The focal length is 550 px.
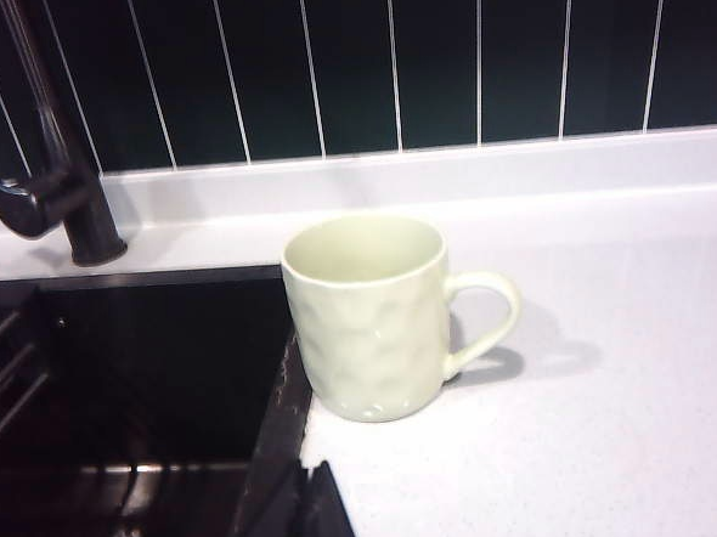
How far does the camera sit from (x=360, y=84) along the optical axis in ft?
1.713

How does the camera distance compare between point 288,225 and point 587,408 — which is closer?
point 587,408

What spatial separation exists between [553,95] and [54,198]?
1.478ft

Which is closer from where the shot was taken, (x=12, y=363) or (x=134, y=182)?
(x=12, y=363)

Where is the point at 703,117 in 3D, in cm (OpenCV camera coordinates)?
(32.4, -14.3, 51.7)

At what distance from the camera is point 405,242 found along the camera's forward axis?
32.1 cm

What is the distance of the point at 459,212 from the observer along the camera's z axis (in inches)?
21.27

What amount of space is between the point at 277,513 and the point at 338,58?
0.487m

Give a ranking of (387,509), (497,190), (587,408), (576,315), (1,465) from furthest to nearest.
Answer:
(497,190), (1,465), (576,315), (587,408), (387,509)

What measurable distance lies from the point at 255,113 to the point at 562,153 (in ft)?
0.976

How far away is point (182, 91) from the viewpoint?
53.5 centimetres

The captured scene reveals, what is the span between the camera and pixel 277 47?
1.675 feet

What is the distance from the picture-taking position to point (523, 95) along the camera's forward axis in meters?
0.519

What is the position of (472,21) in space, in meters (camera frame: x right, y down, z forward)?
(0.101, -0.220, 0.492)

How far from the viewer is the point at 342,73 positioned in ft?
1.702

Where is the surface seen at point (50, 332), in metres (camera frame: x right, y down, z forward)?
(-0.261, 0.054, 0.476)

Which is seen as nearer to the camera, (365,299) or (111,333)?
(365,299)

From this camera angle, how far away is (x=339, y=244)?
1.085 feet

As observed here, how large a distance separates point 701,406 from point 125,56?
53.5 centimetres

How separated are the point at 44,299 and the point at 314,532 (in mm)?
467

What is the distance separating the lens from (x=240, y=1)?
1.620ft

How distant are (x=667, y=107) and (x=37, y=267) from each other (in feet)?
1.976

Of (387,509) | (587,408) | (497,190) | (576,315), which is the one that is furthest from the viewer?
(497,190)
